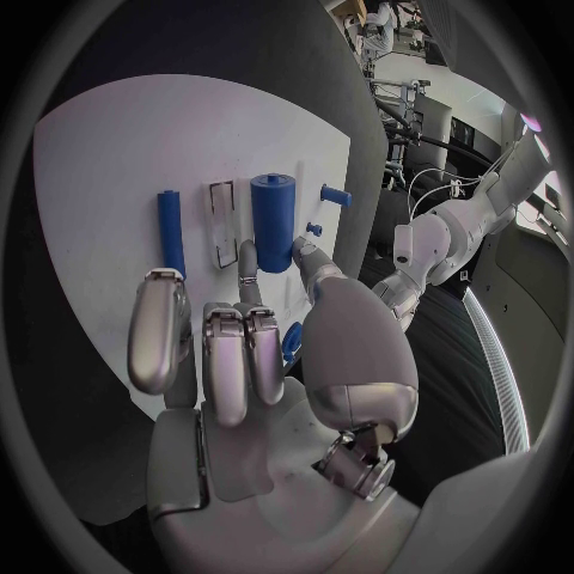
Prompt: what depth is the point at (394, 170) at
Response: 45.1 inches

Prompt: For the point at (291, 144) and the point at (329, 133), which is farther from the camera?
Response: The point at (329, 133)

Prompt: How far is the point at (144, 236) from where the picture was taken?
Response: 3.2 inches

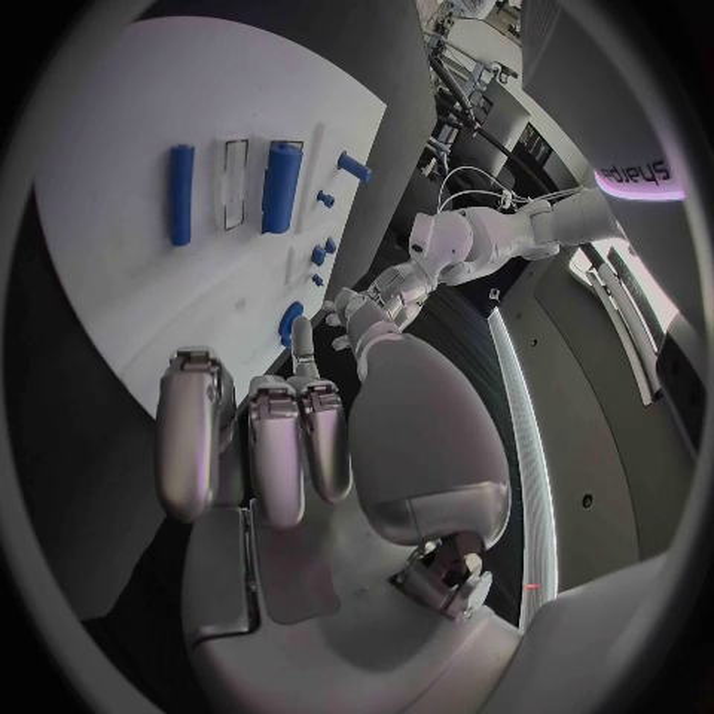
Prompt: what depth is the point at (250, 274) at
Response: 7.6 inches

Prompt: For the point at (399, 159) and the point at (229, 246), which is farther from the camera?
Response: The point at (399, 159)

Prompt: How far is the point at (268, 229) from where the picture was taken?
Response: 6.0 inches

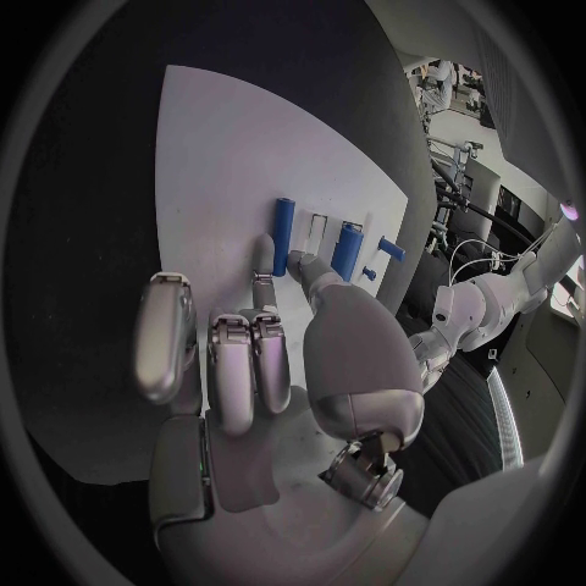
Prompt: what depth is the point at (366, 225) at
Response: 7.9 inches

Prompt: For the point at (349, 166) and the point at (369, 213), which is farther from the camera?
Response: The point at (369, 213)

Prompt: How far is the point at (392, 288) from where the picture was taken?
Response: 17.3 inches

